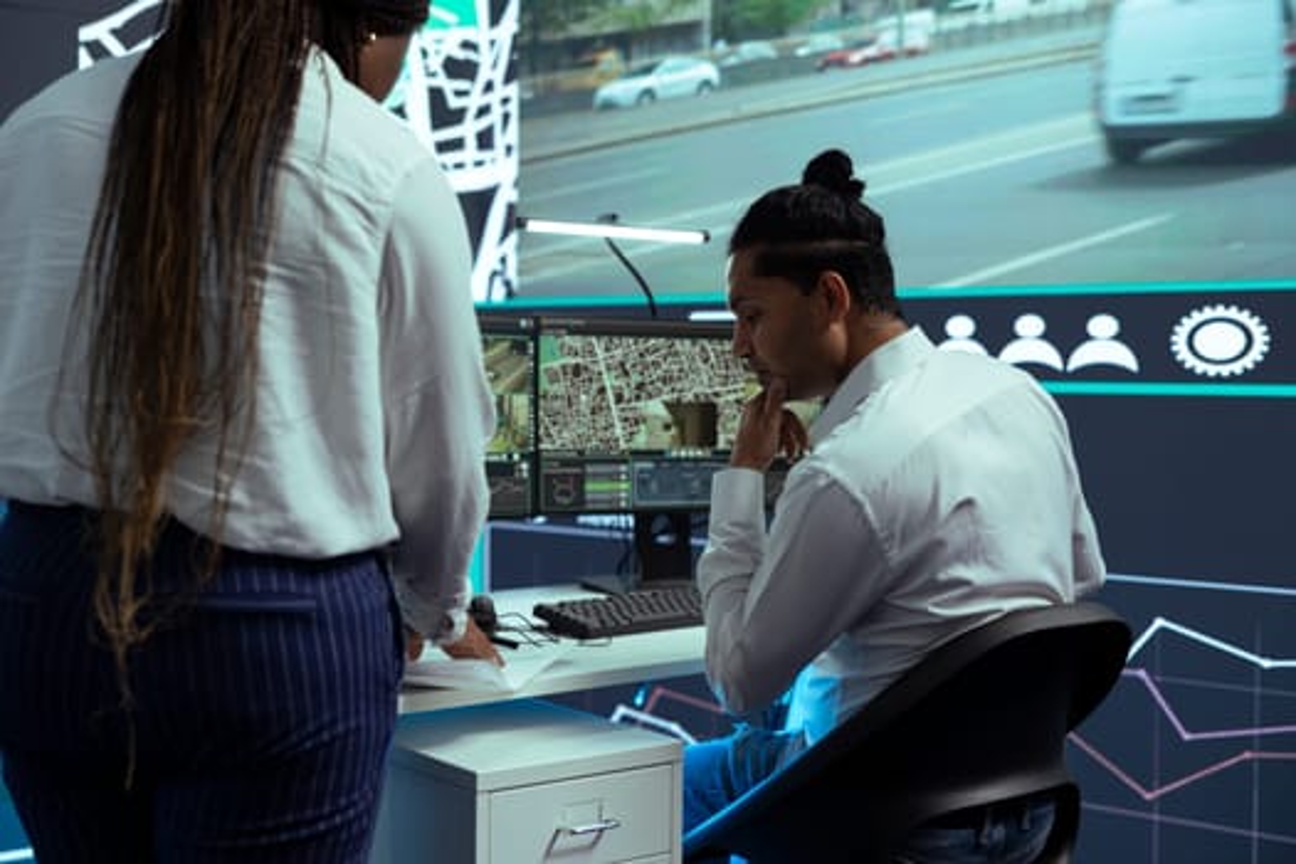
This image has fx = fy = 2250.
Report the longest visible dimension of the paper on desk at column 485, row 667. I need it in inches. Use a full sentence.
Tip to tip, the paper on desk at column 485, row 667 measures about 10.5 inches.

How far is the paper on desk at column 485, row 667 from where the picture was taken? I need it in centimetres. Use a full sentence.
Along the camera's viewing axis, the paper on desk at column 485, row 667 is 362.7 centimetres out.

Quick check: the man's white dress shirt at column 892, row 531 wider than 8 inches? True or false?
True.

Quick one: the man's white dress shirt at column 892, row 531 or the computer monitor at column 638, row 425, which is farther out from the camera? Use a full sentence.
For the computer monitor at column 638, row 425 versus the man's white dress shirt at column 892, row 531, the deeper object is the computer monitor.

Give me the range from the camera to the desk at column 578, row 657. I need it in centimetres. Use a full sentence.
From where the picture was taken, the desk at column 578, row 657 is about 381.5 centimetres away.

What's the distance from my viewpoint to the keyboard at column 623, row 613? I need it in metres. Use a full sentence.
The distance from the camera to the keyboard at column 623, row 613 is 4.036 metres.

